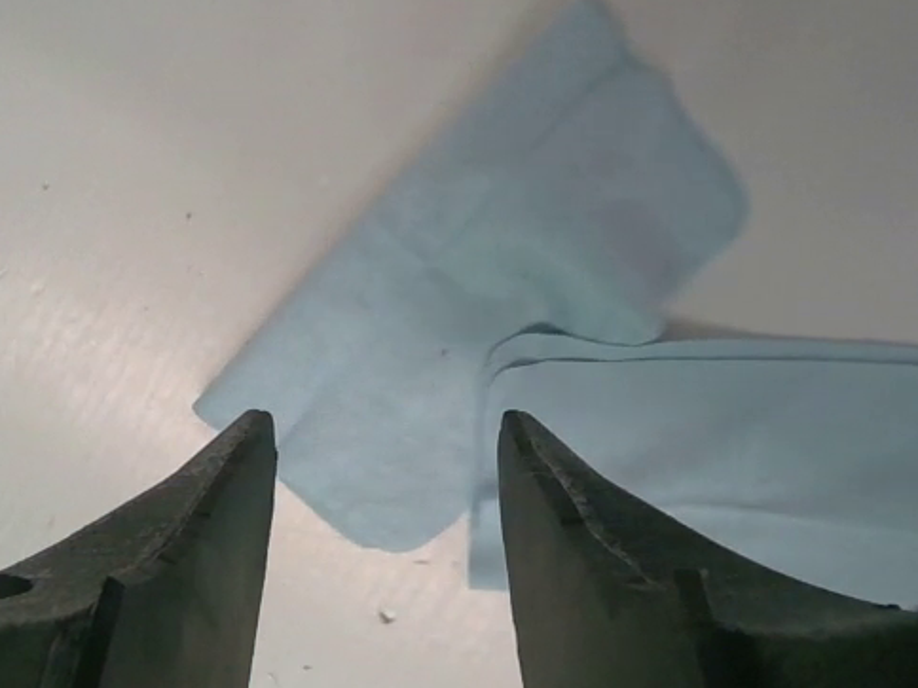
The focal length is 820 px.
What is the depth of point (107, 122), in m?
0.197
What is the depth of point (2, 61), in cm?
19.6
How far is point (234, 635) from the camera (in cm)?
10.6
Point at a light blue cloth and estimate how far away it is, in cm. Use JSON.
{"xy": [558, 213], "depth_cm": 19.2}
